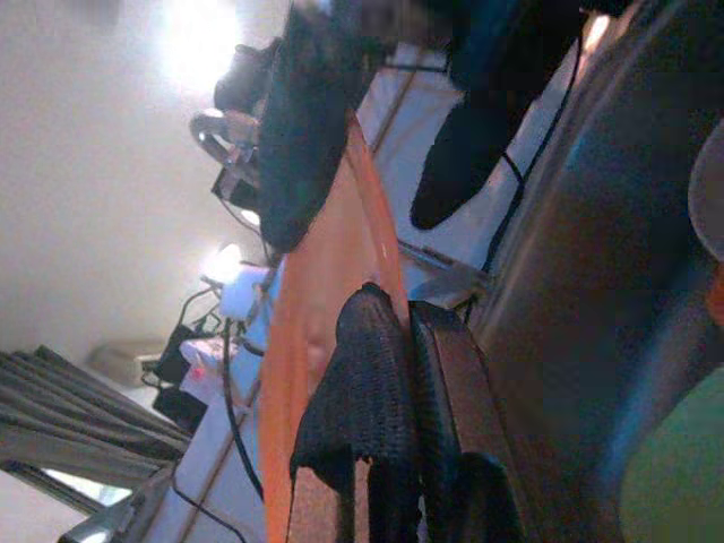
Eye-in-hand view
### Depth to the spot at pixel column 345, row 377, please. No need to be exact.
7 cm.

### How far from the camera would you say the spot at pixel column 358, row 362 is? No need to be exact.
7 cm.

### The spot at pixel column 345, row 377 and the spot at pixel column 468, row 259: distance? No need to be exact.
52 cm.

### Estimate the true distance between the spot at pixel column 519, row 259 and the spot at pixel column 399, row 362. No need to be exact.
45 cm.

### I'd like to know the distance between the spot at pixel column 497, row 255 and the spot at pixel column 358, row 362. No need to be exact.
52 cm.

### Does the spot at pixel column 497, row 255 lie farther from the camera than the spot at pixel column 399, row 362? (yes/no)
Yes.

